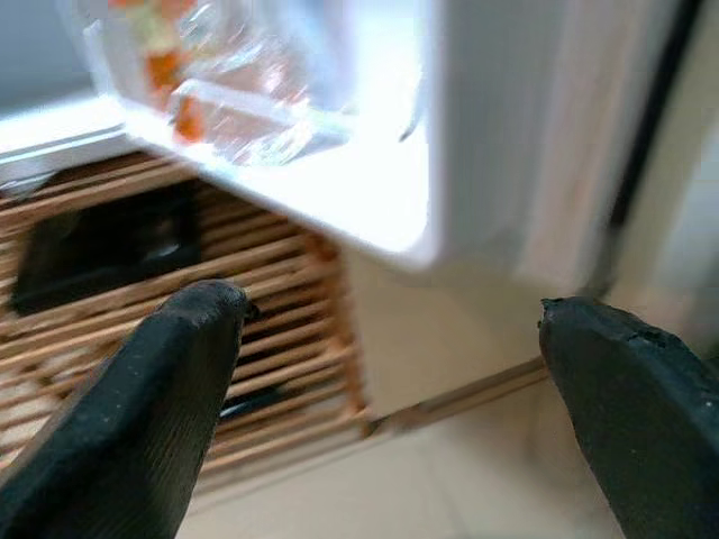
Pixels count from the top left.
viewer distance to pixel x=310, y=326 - 77.7 centimetres
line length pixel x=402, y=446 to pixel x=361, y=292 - 39.3 centimetres
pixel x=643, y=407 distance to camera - 6.9 centimetres
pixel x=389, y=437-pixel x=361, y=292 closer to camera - pixel x=361, y=292
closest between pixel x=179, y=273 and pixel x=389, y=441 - pixel x=179, y=273
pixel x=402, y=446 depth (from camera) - 86.2 centimetres
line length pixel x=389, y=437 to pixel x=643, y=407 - 86.5 centimetres
